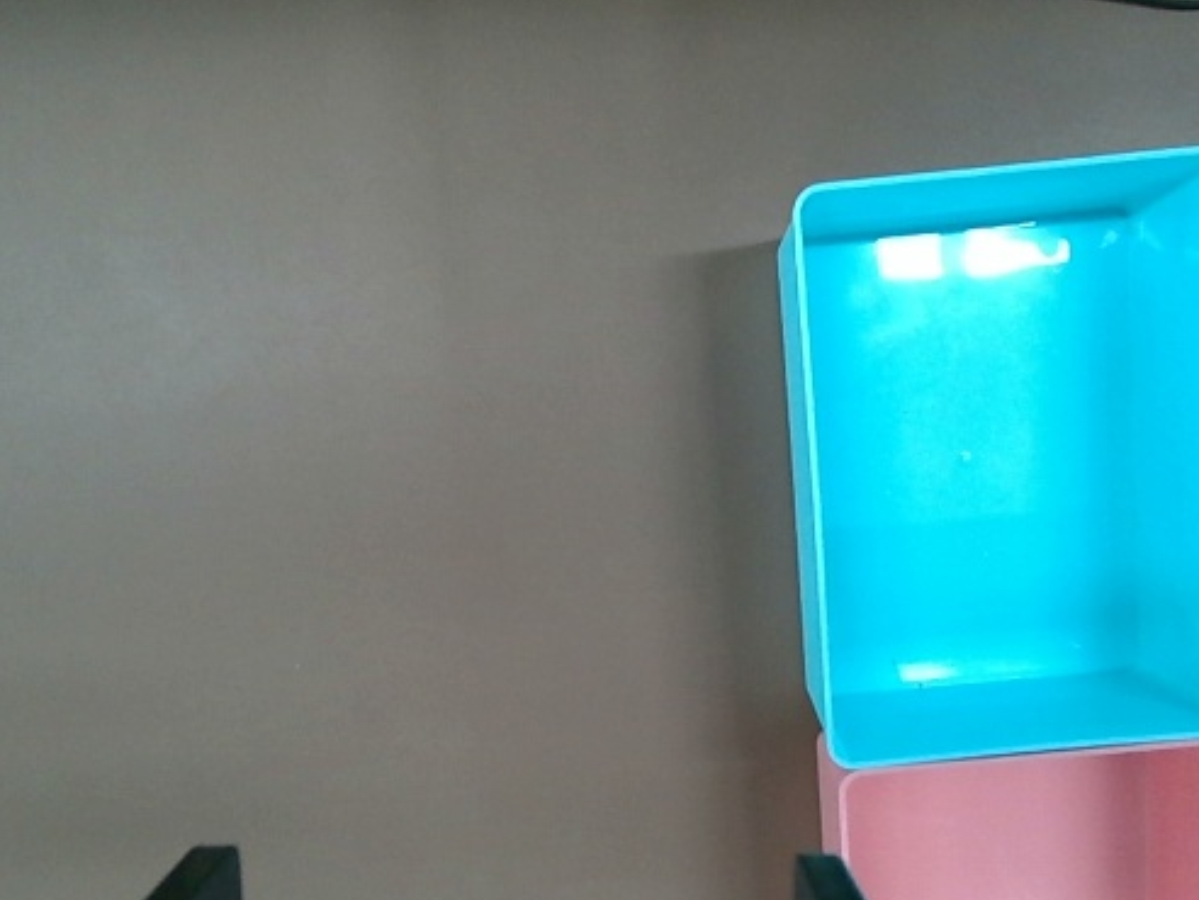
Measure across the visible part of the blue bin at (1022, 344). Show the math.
True size ≈ 32.3 cm
Edge pixels: (1013, 167), (1051, 747)
Size in pixels = √((1051 - 1013)² + (747 - 167)²) = 581 px
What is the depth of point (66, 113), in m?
0.588
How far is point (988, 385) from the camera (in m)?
0.598
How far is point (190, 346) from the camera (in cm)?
60.3
